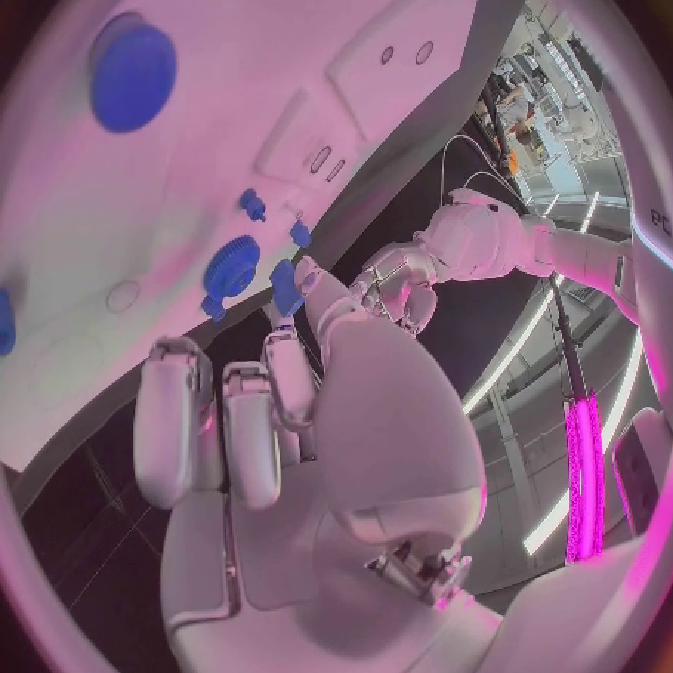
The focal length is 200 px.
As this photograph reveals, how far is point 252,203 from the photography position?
0.406 feet

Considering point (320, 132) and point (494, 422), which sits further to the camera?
point (494, 422)

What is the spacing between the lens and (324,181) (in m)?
0.18

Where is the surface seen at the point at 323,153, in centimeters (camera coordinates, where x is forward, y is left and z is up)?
(13.9, 1.1, 12.2)

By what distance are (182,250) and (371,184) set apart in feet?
1.05

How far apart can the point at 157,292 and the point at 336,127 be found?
16.7cm

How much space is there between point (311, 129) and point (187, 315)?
17.4 centimetres

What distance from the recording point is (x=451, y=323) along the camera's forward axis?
1.13m

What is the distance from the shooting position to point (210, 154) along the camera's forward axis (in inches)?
2.87

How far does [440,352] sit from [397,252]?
3.698ft

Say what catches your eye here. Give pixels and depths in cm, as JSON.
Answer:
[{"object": "blue gear", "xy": [230, 266], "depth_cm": 15.3}]

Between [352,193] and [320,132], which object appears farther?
[352,193]

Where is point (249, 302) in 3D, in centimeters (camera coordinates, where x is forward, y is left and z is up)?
(30.9, 14.4, 4.5)

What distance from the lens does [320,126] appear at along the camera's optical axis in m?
0.11

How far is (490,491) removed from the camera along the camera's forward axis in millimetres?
1758

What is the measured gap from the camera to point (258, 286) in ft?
0.92

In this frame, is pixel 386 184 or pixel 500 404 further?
pixel 500 404

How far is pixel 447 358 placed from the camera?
1191 millimetres
